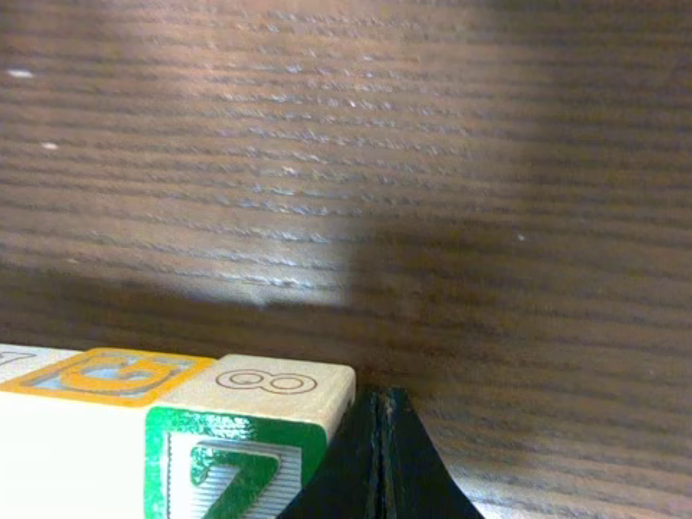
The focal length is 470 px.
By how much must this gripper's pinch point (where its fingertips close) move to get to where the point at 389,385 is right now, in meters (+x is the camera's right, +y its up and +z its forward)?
(0.005, 0.008, 0.005)

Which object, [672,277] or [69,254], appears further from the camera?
[69,254]

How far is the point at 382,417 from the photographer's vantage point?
0.080m

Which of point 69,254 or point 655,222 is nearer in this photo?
point 655,222

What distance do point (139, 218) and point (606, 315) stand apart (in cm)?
10.2

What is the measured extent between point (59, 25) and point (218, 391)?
9.0 cm

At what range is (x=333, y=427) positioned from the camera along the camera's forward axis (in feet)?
0.249

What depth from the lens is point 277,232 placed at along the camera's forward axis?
103 millimetres

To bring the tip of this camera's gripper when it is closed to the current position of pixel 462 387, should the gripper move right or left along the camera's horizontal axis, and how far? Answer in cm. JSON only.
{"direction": "right", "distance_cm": 2.0}

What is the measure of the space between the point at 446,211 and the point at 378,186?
15mm

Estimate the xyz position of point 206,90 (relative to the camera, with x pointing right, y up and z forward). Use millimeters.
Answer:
(-30, 37, 103)

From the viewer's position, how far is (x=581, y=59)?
90 millimetres

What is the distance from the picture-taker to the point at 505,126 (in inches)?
3.65

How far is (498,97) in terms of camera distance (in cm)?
9.3

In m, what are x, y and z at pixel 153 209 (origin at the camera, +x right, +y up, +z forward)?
(-0.043, 0.011, 0.106)

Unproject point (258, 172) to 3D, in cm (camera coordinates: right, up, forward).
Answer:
(-1.9, 1.9, 10.3)

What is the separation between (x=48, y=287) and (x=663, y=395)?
0.136 meters

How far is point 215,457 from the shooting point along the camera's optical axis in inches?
2.90

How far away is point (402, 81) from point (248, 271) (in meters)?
0.052

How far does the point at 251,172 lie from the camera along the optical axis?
103 mm

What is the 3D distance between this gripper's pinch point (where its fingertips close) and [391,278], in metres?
0.031

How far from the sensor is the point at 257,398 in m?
0.079

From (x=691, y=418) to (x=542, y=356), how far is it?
1.24 inches

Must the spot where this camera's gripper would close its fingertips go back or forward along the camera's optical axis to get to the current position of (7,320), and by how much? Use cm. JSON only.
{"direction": "forward", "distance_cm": 1.9}
